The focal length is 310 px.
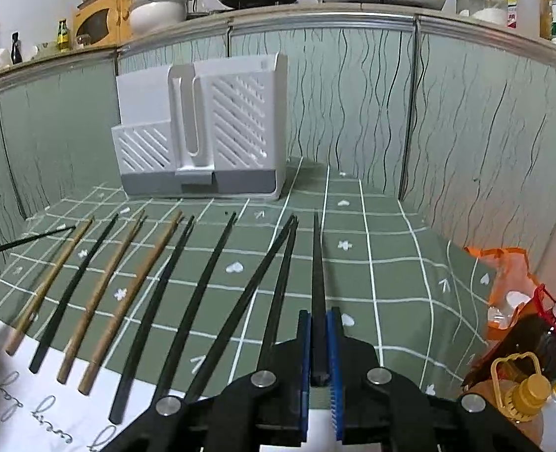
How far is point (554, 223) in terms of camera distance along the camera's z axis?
0.527m

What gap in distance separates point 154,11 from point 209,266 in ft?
2.841

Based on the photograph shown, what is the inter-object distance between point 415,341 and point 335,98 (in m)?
0.589

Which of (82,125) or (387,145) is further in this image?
(82,125)

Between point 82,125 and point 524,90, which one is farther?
point 82,125

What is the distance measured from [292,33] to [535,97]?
56.8 cm

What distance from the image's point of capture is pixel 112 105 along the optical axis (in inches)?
33.97

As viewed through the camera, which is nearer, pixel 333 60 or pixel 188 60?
pixel 333 60

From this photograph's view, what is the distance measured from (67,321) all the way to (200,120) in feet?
0.881

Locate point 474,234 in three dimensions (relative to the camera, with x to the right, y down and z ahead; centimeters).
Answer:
(48.3, 1.5, 63.9)

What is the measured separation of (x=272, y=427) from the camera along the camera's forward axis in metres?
0.061

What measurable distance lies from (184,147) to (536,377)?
0.542 metres

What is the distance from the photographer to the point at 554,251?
1.736 ft

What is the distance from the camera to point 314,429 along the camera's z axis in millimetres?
141

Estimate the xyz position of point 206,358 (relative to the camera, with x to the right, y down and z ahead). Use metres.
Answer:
(-0.051, 0.089, 0.189)

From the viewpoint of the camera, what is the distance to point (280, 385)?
7.5 centimetres

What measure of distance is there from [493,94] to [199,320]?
0.671 meters

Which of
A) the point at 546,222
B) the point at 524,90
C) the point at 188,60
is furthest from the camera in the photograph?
the point at 188,60

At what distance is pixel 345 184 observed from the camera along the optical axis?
43.0 centimetres

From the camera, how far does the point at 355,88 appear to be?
2.018 ft

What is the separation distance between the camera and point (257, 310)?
0.743ft

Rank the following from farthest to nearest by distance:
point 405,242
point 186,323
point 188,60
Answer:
point 188,60 → point 405,242 → point 186,323

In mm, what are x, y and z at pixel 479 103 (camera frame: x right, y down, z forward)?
(414, -271, 502)
